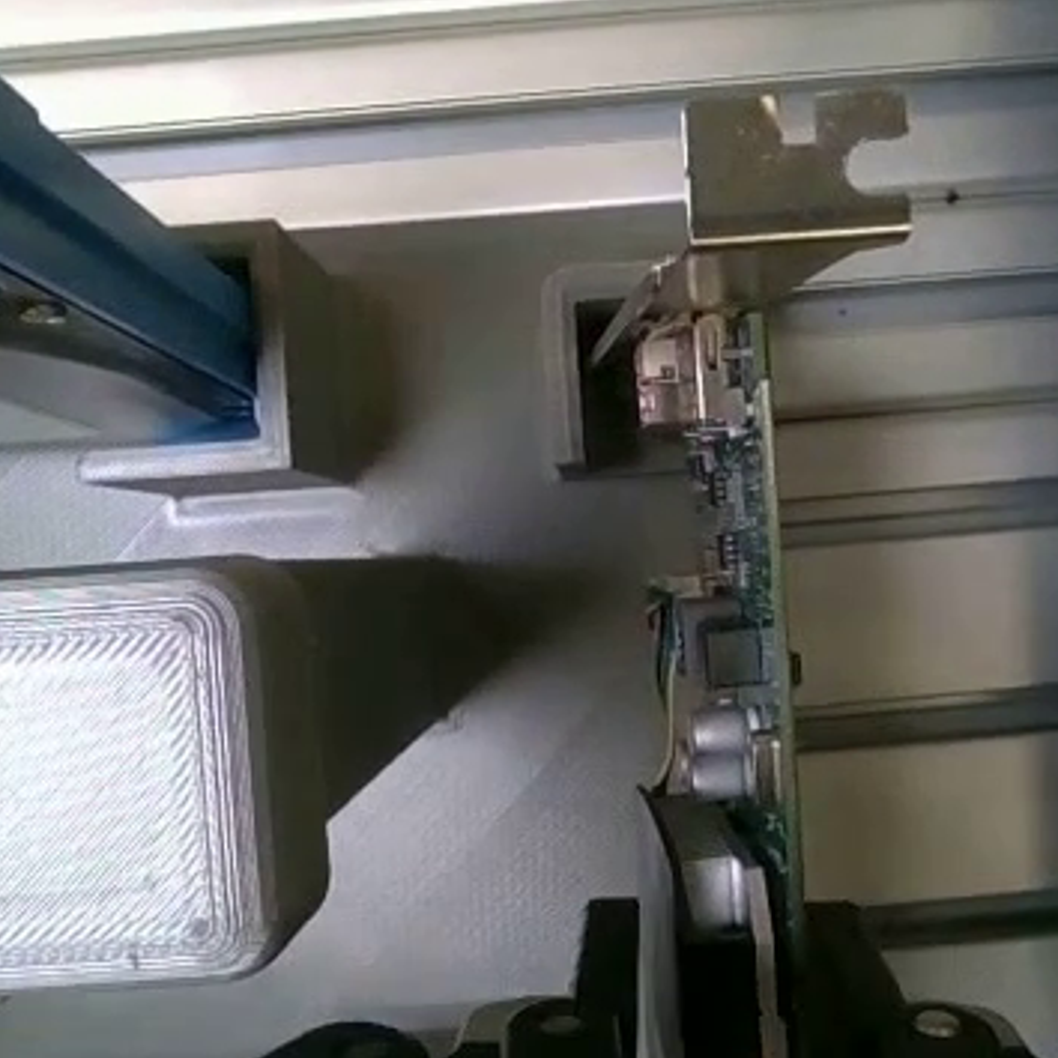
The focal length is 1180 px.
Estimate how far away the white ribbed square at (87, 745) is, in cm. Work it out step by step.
Real size: about 2.7 cm
Opposite edges: (76, 571), (103, 986)
Size in the image = sqrt((103 - 76)^2 + (986 - 571)^2) = 416 px
Distance = focal length * real size / size in the image = 1180 * 2.7 / 416 = 7.7 cm
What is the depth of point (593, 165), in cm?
22.2
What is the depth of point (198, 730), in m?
0.08
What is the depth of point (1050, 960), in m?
0.22
